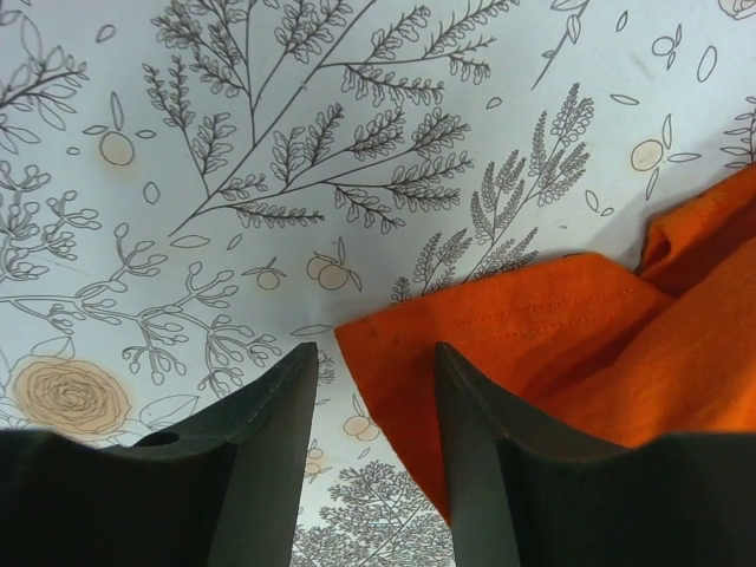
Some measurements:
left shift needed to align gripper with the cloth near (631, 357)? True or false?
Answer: false
